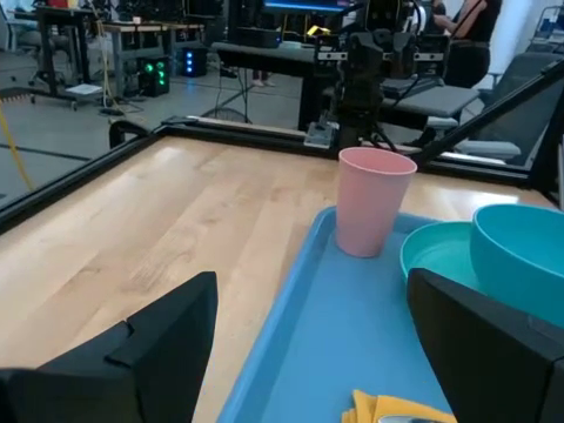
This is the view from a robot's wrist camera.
| the point at [458, 340] camera depth (mm) | 82 |
| the point at [400, 362] distance to camera (mm) | 302 |
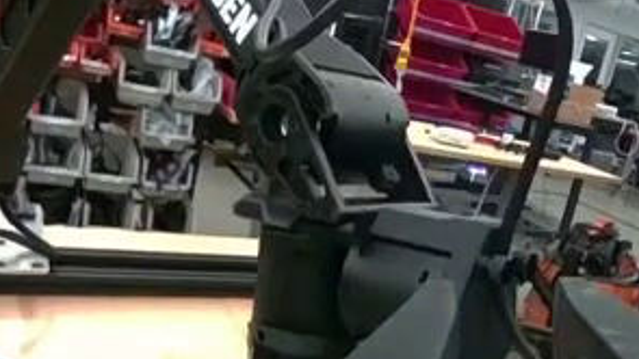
| the point at [165, 1] camera depth (mm) | 2266 |
| the point at [345, 139] distance to camera (mm) | 325 |
